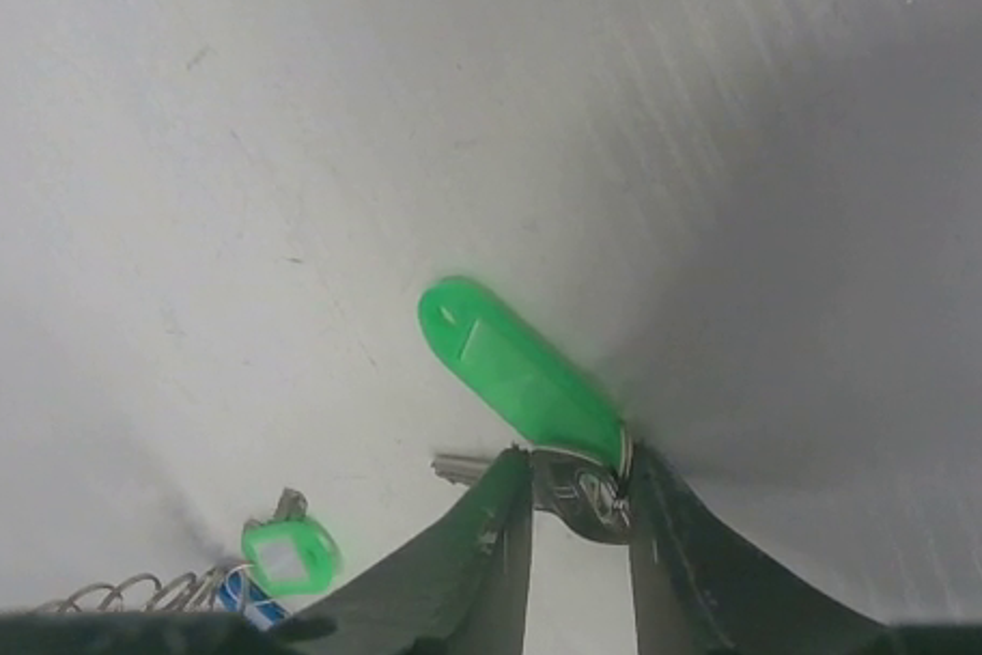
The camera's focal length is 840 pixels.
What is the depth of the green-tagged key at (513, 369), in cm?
15.5
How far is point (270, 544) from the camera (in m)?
0.25
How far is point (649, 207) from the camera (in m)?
0.13
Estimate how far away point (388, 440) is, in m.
0.20
